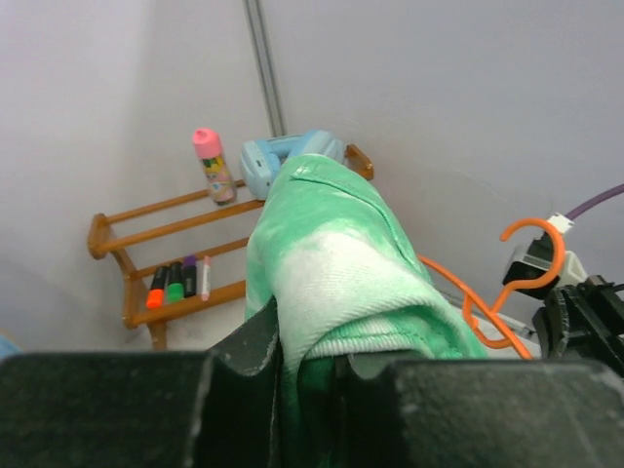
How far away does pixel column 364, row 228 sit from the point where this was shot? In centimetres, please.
10.4 centimetres
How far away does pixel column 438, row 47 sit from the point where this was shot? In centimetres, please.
59.1 centimetres
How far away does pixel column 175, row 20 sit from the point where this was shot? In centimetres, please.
69.5 centimetres
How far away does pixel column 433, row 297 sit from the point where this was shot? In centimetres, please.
8.6 centimetres
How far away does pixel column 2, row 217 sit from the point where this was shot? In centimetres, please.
59.7 centimetres
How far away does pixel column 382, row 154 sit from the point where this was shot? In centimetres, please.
78.4 centimetres
